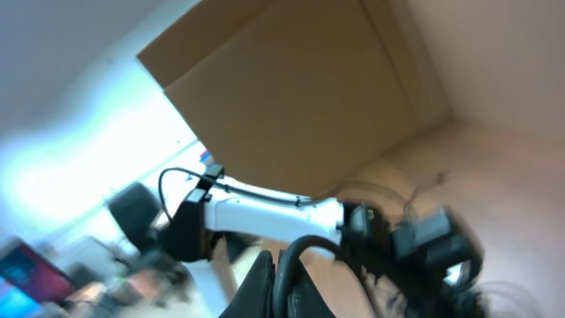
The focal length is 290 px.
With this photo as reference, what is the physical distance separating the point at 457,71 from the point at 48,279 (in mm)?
1862

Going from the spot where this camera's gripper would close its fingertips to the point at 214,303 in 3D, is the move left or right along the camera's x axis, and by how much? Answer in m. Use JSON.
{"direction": "left", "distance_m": 0.106}

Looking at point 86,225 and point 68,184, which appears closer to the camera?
point 68,184

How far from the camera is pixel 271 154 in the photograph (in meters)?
1.016

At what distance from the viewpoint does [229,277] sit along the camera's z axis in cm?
47.2

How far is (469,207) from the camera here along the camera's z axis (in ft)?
2.045

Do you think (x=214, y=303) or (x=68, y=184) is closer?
(x=214, y=303)

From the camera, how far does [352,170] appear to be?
1031 millimetres

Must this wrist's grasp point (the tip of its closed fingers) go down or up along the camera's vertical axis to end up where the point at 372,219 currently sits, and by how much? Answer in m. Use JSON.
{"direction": "down", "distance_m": 0.043}

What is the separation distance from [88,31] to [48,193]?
1472 mm

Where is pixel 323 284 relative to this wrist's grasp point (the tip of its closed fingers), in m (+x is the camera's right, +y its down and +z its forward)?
(0.106, 0.271, 0.595)

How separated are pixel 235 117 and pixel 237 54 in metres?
0.200

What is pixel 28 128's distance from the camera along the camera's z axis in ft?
7.507

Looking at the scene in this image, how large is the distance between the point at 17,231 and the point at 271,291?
3586 millimetres

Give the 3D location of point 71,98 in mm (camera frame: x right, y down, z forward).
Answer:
(-1633, -469, 2219)

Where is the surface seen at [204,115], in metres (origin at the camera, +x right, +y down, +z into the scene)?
(-0.253, -0.145, 0.963)

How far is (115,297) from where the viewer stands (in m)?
1.999

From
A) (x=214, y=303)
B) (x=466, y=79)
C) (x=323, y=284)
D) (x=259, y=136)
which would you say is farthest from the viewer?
(x=259, y=136)

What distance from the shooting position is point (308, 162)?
1.031 m

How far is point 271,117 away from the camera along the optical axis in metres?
0.968

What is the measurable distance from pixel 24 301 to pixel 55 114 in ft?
4.967

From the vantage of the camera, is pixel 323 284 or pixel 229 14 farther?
pixel 229 14

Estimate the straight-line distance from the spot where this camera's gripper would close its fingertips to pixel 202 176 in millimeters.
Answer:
333

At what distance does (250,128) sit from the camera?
98.1cm

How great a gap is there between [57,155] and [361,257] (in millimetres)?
2843

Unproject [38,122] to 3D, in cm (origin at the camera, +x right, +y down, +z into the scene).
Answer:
(-193.7, -28.9, 227.5)

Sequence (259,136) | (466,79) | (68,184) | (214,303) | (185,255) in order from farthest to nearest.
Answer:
(68,184) → (259,136) → (466,79) → (214,303) → (185,255)
